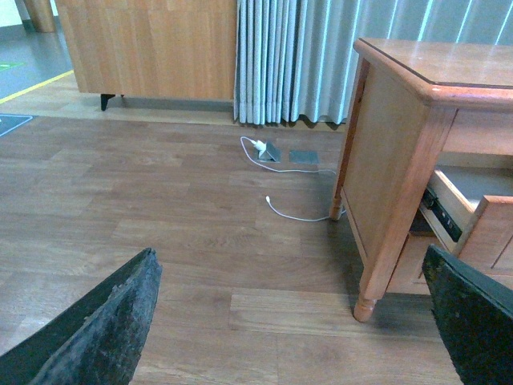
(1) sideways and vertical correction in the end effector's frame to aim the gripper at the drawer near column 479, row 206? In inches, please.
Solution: Move the gripper 9.9 inches to the right and 5.1 inches down.
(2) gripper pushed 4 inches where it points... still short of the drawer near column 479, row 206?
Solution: yes
